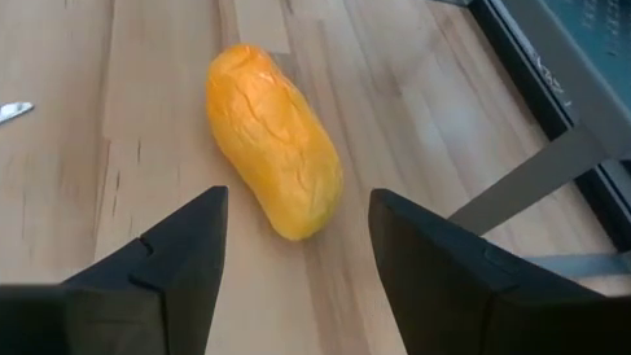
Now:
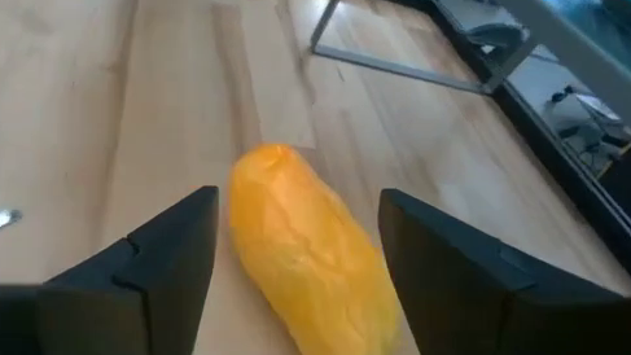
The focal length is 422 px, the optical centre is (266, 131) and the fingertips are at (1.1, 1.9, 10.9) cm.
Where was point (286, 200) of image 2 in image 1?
[251, 90]
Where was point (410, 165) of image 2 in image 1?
[379, 71]
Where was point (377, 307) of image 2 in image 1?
[322, 171]
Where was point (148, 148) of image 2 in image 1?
[137, 53]
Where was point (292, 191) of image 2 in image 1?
[256, 83]
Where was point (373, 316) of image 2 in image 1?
[318, 178]
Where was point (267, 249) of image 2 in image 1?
[235, 128]
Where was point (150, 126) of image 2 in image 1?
[139, 33]
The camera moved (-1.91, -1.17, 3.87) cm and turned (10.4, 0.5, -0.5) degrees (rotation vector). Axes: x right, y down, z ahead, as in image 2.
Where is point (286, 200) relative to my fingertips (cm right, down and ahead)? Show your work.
Match in image 1: (251, 90)
Lens distortion: small
With the camera's turn undone = (251, 90) rotated by (-10.4, -0.5, 0.5) degrees = (247, 167)
Shift in x = 247 - 286 = -39 px
Pixels from centre = 247 - 266 = -19 px
Depth = (focal length * move right - pixels from centre * move ahead) / shift = (422 * (-1.91) - (-19) * 3.87) / (-39) = (-806.02 - (-73.53)) / (-39) = -732.49 / (-39) = 18.8 cm
Right of the camera = (x - centre x) * depth / focal length = (286 - 266) * 18.8 / 422 = 0.9 cm
Down from the camera = (y - centre y) * depth / focal length = (200 - 131) * 18.8 / 422 = 3.1 cm
From the fingertips = (right, down, depth) - fingertips = (0.9, 3.1, 18.8) - (1.1, 1.9, 10.9) = (-0.2, 1.2, 7.9) cm
Between the fingers? no
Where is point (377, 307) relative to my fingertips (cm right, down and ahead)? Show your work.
Match in image 1: (322, 171)
Lens distortion: small
With the camera's turn undone = (322, 171) rotated by (-10.4, -0.5, 0.5) degrees = (319, 251)
Shift in x = 319 - 377 = -58 px
Pixels from centre = 319 - 266 = 53 px
Depth = (focal length * move right - pixels from centre * move ahead) / shift = (422 * (-1.91) - 53 * 3.87) / (-58) = (-806.02 - 205.11) / (-58) = -1011.13 / (-58) = 17.4 cm
Right of the camera = (x - centre x) * depth / focal length = (377 - 266) * 17.4 / 422 = 4.6 cm
Down from the camera = (y - centre y) * depth / focal length = (307 - 131) * 17.4 / 422 = 7.3 cm
From the fingertips = (right, down, depth) - fingertips = (4.6, 7.3, 17.4) - (1.1, 1.9, 10.9) = (3.5, 5.4, 6.5) cm
Between the fingers? no
